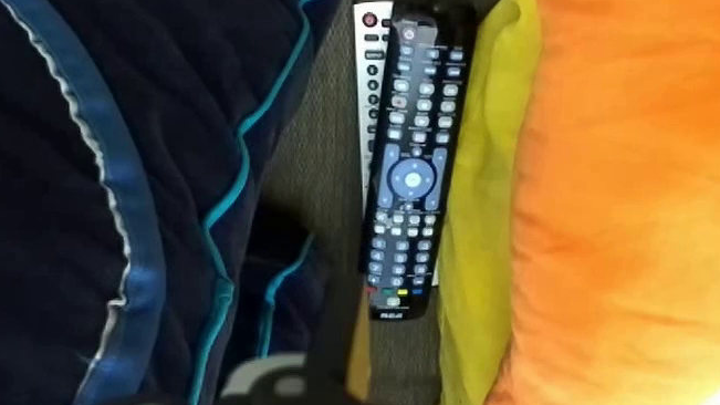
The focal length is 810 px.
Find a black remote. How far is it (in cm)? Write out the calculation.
Position in the image: (434, 26)
Opposite edges: (373, 156), (452, 166)
Span in pixels = sqrt((452 - 373)^2 + (166 - 156)^2) = 80 px
Actual span ≈ 4.7 cm
Depth = focal length * actual span / span in pixels = 810 * 4.7 / 80 = 47.6 cm
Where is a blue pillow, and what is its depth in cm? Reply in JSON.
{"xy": [20, 55], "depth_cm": 29.0}
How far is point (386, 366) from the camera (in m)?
0.58
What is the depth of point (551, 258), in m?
0.34
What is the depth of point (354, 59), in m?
0.49
